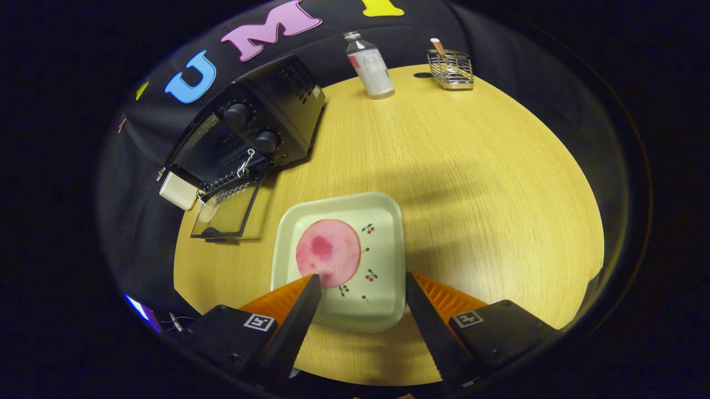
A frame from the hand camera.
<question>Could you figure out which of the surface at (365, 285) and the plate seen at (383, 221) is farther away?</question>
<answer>plate seen at (383, 221)</answer>
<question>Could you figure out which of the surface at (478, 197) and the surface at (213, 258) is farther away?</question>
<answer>surface at (213, 258)</answer>
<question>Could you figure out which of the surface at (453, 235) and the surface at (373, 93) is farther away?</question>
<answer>surface at (373, 93)</answer>
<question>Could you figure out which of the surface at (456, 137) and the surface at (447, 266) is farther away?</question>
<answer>surface at (456, 137)</answer>
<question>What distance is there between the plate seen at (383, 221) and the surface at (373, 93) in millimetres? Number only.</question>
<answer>303</answer>
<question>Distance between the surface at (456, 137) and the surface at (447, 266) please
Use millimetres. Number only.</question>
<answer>188</answer>
